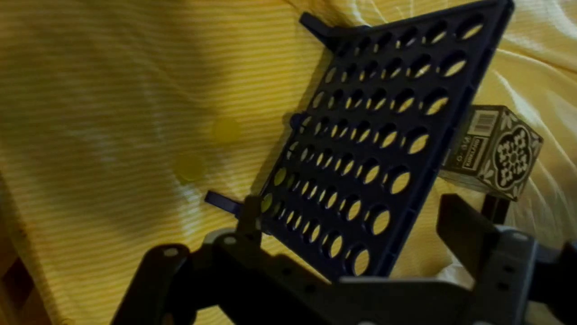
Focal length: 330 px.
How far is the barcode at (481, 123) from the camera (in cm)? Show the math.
Actual size: about 4.0 cm
Opposite edges: (478, 135), (487, 110)
Apparent size = sqrt((487 - 478)^2 + (135 - 110)^2) = 27 px
Depth = focal length * actual size / apparent size = 330 * 4.0 / 27 = 48.9 cm
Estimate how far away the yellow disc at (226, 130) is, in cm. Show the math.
Actual size: about 3.4 cm
Opposite edges: (212, 130), (240, 130)
Apparent size = 240 - 212 = 28 px
Depth = focal length * actual size / apparent size = 330 * 3.4 / 28 = 40.1 cm
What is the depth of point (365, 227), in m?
0.261
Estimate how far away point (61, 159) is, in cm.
33.1
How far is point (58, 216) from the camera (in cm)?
33.9
